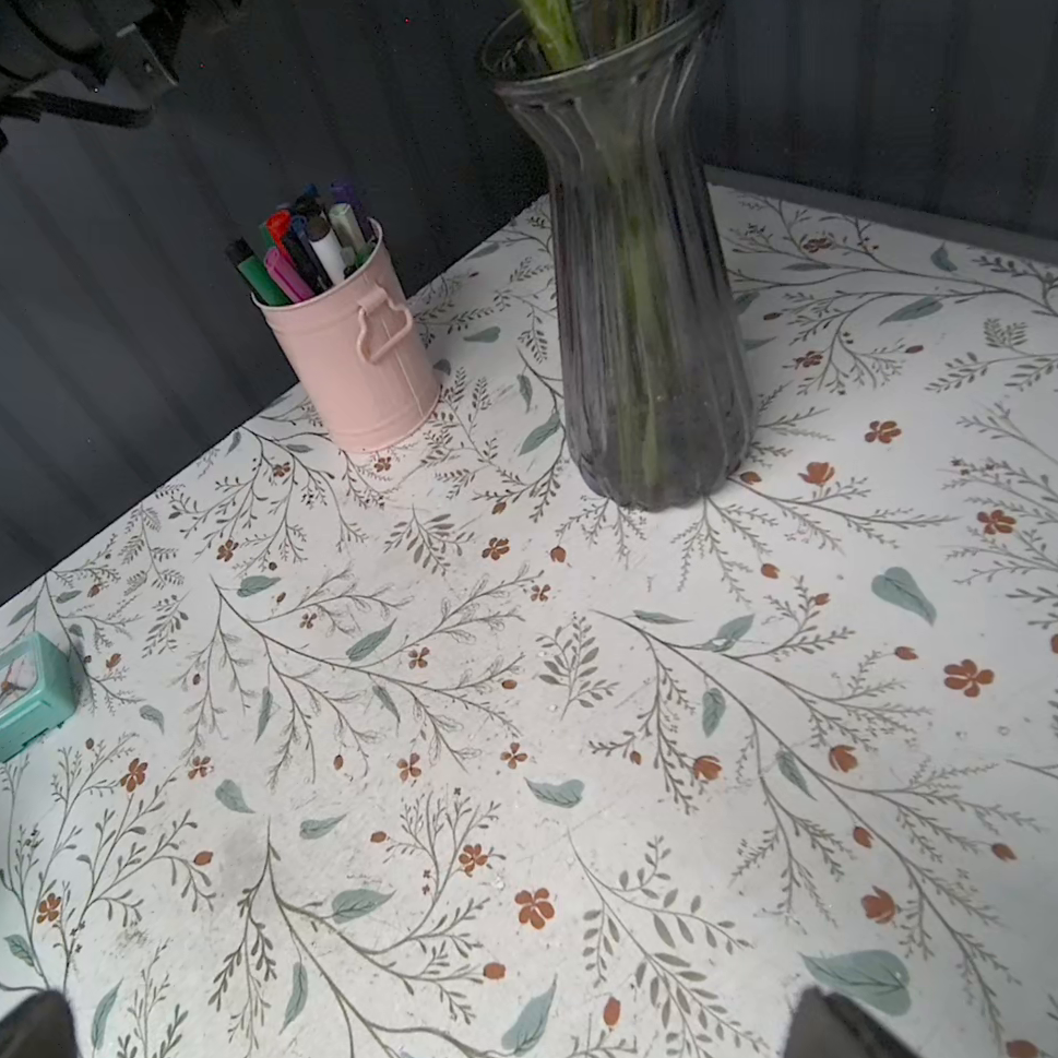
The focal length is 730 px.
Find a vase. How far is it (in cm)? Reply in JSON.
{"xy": [662, 413], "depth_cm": 36.3}
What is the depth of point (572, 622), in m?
0.389
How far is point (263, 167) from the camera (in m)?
0.585
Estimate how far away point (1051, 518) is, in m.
0.331
